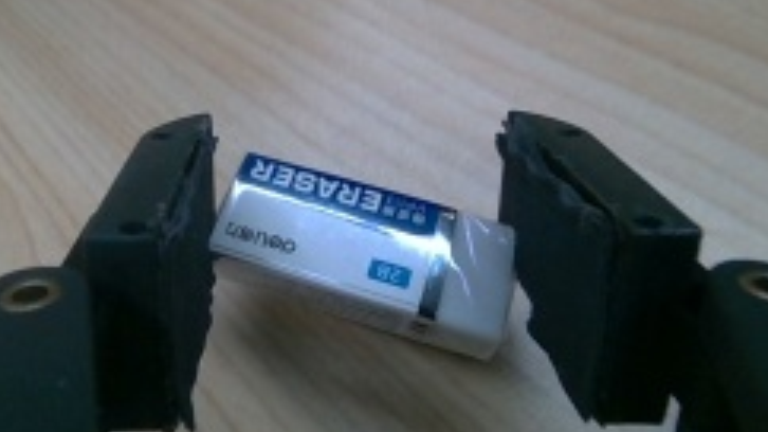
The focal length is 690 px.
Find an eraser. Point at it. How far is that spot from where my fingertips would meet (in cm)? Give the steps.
Where the fingertips would meet: at (358, 157), depth ≈ 11.2 cm
Eraser: at (363, 249), depth ≈ 8.4 cm
Forward = object depth − fingertip depth = 8.4 − 11.2 = -2.8 cm
Right of the fingertips ≈ -0.2 cm
Down from the fingertips ≈ 1.0 cm
Total distance = √(forward² + right² + down²) = √((-2.8)² + (-0.2)² + 1.0²) = 3.0 cm
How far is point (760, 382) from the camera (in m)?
0.053
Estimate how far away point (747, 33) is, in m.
0.144
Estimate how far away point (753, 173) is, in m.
0.126
